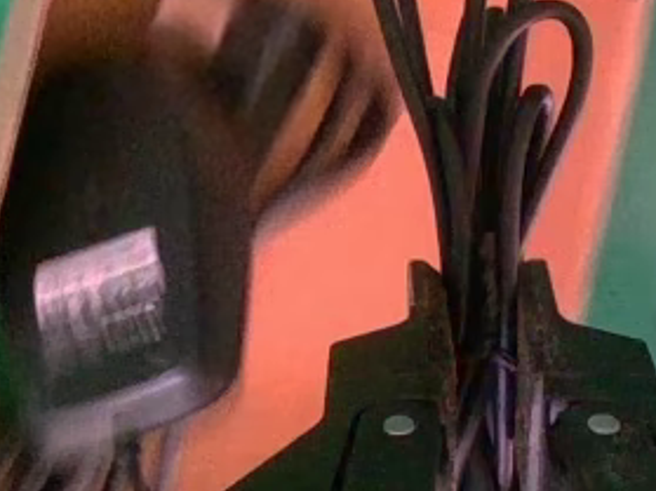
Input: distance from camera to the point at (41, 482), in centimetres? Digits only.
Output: 28.6
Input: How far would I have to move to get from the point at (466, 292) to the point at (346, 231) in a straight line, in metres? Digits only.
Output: 0.200
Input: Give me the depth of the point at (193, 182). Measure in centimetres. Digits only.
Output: 24.4
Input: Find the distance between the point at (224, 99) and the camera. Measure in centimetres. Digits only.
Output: 30.7
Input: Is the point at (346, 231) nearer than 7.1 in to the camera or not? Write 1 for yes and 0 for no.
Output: 0
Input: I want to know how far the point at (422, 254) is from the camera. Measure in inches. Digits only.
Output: 14.2
